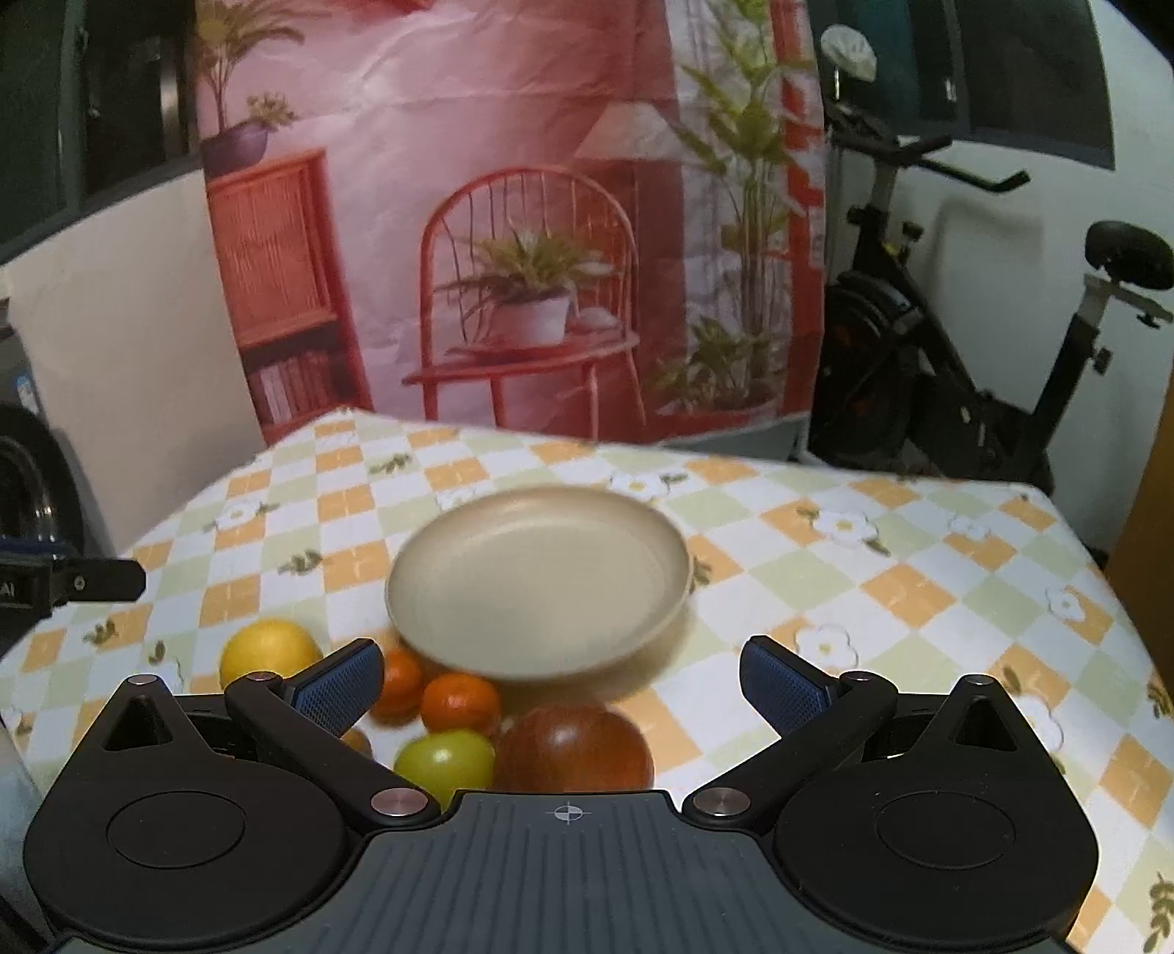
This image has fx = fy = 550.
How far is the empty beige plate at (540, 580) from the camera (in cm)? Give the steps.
True span ≈ 19.2 cm
Edge pixels: (385, 596), (693, 572)
Apparent span = √((693 - 385)² + (596 - 572)²) = 309 px
Depth = focal length · true span / apparent span = 550 · 19.2 / 309 = 34.2 cm
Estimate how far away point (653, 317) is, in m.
1.029
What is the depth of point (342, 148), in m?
0.681
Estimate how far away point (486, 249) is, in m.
0.858
